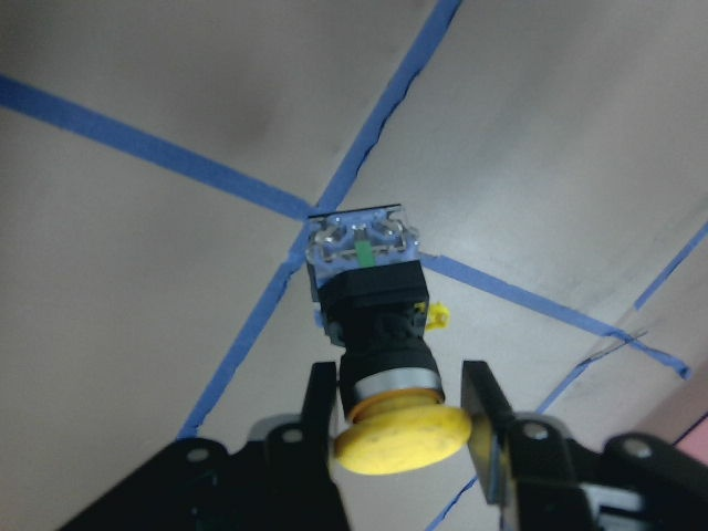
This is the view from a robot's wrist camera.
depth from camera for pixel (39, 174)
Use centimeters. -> 17.5 centimeters.
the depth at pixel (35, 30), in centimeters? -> 15.3 centimeters.
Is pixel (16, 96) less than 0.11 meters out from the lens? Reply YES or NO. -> NO.
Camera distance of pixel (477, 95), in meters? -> 0.214 meters.
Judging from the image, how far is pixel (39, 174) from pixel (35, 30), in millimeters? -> 47 millimeters.
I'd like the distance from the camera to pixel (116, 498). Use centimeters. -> 9.1 centimeters.
